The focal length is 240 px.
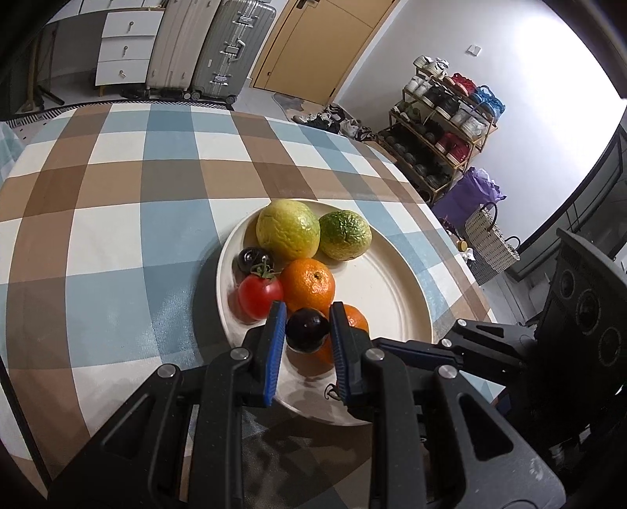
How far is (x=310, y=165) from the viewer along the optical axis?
33.6cm

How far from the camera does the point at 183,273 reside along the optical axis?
0.158 meters

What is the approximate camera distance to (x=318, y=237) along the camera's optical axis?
187 mm

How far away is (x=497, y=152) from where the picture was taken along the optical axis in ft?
3.905

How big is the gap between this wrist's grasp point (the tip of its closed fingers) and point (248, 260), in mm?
56

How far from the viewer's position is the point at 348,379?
71 millimetres

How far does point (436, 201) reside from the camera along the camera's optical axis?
1.460 metres

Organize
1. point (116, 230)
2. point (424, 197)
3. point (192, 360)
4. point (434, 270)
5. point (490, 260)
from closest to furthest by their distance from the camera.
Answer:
1. point (192, 360)
2. point (116, 230)
3. point (434, 270)
4. point (490, 260)
5. point (424, 197)

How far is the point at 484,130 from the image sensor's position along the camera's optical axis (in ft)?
3.554

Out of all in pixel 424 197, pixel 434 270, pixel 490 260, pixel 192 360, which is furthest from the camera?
pixel 424 197

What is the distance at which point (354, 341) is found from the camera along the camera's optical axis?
91mm

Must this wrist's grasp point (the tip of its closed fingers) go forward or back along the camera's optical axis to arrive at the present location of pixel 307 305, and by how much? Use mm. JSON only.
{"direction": "forward", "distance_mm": 25}

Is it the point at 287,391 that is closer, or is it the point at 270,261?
the point at 287,391

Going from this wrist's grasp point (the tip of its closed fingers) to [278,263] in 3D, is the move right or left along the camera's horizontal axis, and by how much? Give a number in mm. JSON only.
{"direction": "left", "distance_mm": 21}

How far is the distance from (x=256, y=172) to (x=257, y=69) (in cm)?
204.8

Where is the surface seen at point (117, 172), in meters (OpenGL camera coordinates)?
(-0.186, 0.071, -0.174)

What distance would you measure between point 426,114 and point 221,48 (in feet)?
4.714

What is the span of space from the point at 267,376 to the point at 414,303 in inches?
7.83

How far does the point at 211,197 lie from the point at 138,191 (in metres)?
0.073

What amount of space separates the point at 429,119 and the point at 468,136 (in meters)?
0.364

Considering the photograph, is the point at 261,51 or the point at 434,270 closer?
the point at 434,270

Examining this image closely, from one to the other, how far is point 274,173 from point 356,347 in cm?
24.0

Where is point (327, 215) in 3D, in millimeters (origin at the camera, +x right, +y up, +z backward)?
(18, 27, -216)

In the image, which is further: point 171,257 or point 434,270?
point 434,270

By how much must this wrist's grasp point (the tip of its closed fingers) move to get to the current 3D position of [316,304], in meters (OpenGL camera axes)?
(0.006, -0.004, -0.026)

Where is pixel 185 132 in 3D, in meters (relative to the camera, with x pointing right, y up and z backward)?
(-0.156, 0.146, -0.257)

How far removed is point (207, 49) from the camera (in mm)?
968
